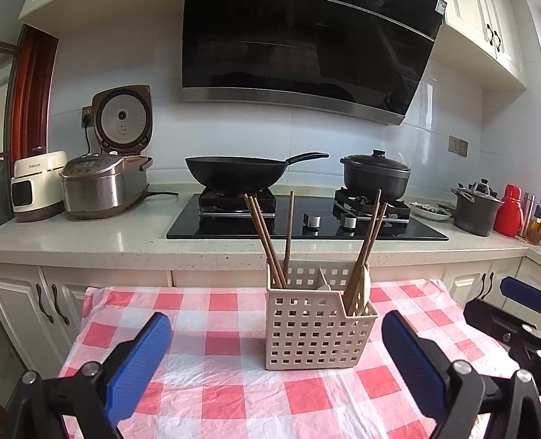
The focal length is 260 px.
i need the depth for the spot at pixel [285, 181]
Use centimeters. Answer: Around 109.2 centimeters.
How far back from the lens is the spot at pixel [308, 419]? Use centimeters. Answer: 24.6 centimeters from the camera.
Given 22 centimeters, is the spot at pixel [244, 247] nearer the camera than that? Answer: No
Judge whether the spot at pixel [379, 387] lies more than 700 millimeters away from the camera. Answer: No
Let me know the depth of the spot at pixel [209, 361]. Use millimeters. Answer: Roughly 337 millimeters from the viewpoint.
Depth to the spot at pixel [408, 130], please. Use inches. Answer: I'd estimate 43.1 inches.
